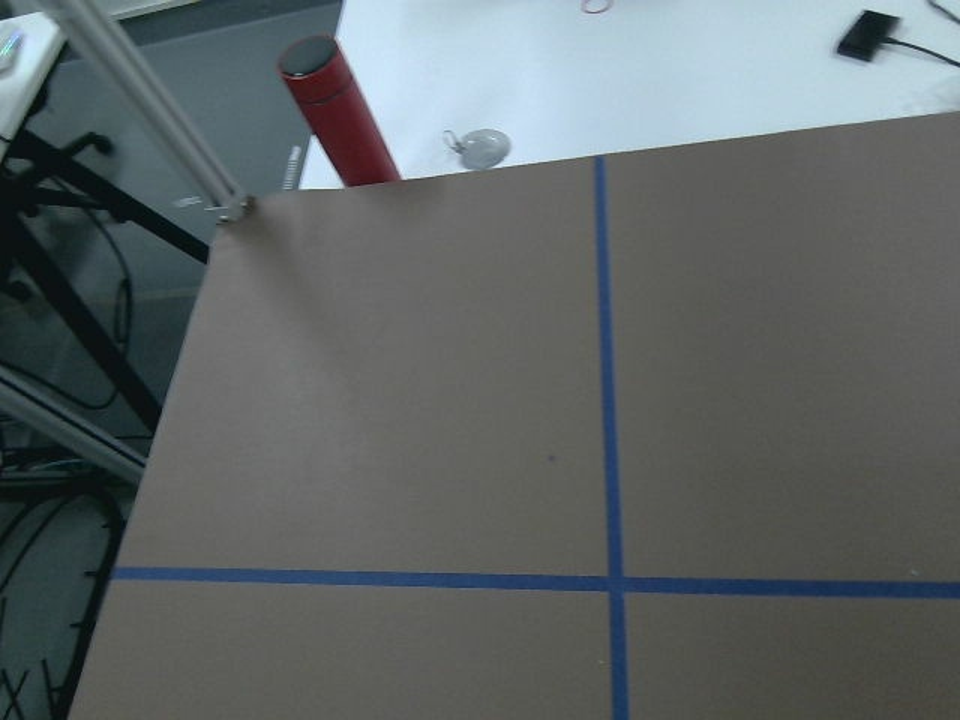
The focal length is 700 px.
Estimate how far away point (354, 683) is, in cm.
47.2
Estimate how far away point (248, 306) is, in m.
0.659
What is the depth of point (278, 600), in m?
0.513
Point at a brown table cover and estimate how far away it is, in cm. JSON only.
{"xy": [392, 392], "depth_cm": 57.8}
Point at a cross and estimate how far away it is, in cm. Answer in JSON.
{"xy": [615, 585], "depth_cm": 46.3}
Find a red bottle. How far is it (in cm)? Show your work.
Position in the image: (342, 119)
Edges: (311, 129), (365, 102)
Size in the image = sqrt((365 - 311)^2 + (129 - 102)^2) = 60 px
True size ≈ 5.7 cm
Distance from the camera = focal length * true size / size in the image = 700 * 5.7 / 60 = 66.5 cm
